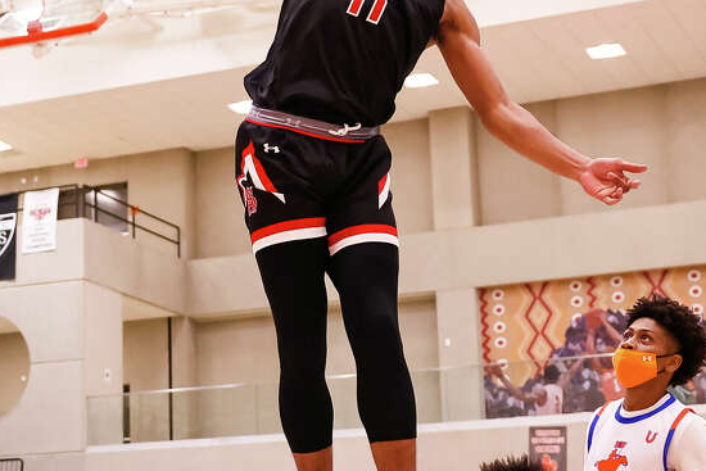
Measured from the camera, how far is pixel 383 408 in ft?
12.4

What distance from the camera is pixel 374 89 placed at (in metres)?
3.90

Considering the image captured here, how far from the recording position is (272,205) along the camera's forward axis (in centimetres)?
384

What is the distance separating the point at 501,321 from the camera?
26826 mm

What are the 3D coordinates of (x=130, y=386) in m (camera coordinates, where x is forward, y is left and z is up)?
(29.44, 4.19, -2.85)

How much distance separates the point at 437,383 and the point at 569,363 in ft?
7.75

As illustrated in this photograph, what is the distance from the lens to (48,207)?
85.8 ft

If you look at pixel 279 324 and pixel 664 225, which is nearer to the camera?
pixel 279 324

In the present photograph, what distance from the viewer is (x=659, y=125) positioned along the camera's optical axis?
2676 cm

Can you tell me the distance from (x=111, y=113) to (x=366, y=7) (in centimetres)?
2389

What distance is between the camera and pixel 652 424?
5.77 meters

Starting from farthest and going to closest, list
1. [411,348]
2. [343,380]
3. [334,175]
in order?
[411,348] > [343,380] > [334,175]

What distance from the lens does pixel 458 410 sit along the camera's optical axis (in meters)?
22.7

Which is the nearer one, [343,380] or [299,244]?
[299,244]

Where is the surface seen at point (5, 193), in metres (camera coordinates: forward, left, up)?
(30.36, 6.75, 0.83)

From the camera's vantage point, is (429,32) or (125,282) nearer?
(429,32)

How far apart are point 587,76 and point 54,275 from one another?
375 inches

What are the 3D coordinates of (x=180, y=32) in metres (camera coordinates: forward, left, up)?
(25.60, 2.84, 3.34)

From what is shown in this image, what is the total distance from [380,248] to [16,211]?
77.3 ft

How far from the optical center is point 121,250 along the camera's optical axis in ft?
88.9

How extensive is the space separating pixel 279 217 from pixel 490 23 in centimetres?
1984

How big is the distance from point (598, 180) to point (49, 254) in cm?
2279

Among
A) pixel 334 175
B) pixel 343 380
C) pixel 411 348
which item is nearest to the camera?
pixel 334 175
